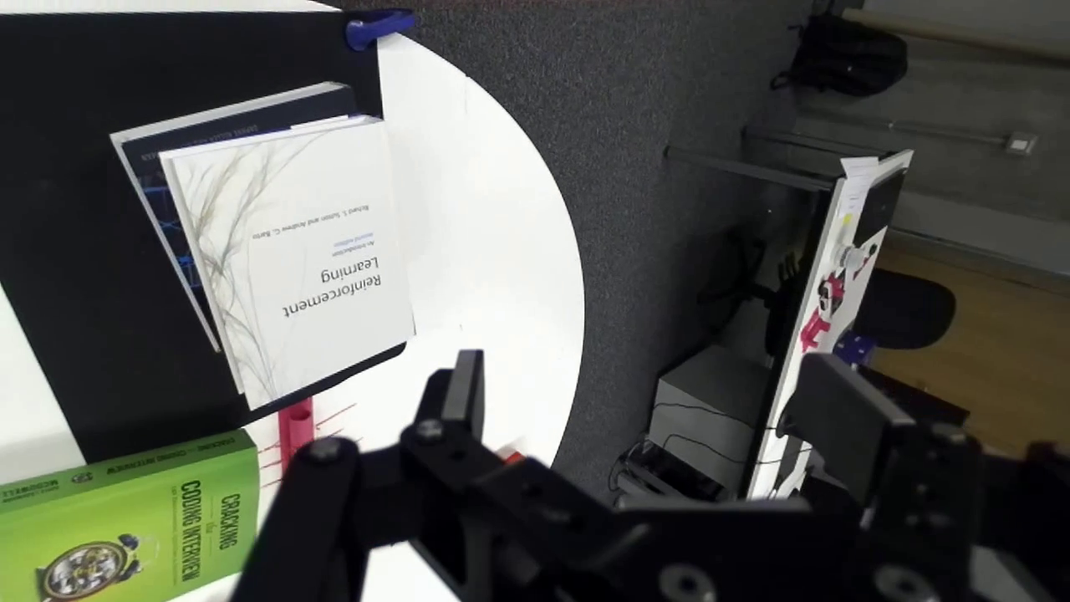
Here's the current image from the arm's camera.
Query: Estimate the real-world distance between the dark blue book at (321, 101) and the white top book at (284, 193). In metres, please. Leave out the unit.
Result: 0.126
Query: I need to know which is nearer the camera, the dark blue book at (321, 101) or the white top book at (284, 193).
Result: white top book
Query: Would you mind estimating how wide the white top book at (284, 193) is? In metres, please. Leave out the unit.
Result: 0.178
